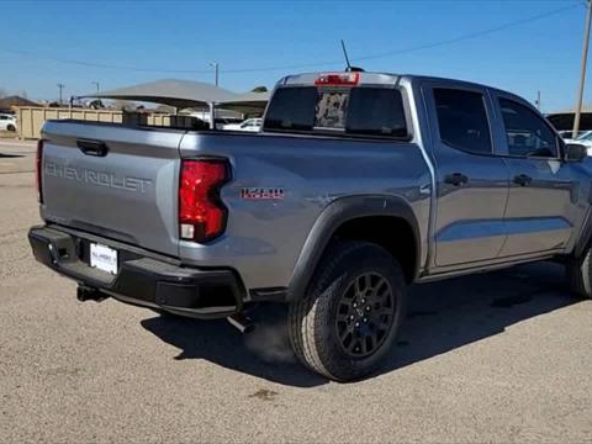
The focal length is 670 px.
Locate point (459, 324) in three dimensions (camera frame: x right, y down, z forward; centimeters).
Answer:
(133, 84, 541)

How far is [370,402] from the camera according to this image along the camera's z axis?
12.6ft

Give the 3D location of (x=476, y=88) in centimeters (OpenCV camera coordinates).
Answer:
(138, -102, 505)

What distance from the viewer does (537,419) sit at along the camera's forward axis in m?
3.66

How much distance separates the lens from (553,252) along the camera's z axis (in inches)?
229

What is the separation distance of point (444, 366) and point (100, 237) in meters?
2.34

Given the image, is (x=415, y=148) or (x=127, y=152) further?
(x=415, y=148)

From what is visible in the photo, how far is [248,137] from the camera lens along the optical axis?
11.3ft

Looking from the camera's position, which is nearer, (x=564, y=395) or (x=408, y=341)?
(x=564, y=395)

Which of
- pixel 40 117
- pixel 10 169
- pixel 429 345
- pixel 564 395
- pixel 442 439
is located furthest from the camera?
pixel 40 117

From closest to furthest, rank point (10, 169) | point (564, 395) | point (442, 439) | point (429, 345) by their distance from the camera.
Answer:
point (442, 439)
point (564, 395)
point (429, 345)
point (10, 169)

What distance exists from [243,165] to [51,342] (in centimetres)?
211

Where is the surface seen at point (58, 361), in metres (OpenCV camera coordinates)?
(-1.46, 0.86, 4.22)

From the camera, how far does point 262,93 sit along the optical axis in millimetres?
45853

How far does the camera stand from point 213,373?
418cm

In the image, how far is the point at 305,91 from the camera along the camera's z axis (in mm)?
5320

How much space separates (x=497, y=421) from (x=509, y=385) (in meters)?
0.56

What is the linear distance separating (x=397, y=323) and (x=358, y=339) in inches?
15.0

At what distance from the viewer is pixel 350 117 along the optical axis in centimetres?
491

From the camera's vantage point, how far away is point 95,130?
3.83m

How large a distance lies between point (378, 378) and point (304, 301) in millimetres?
793

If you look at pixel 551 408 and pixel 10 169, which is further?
pixel 10 169

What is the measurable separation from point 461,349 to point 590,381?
0.90 metres
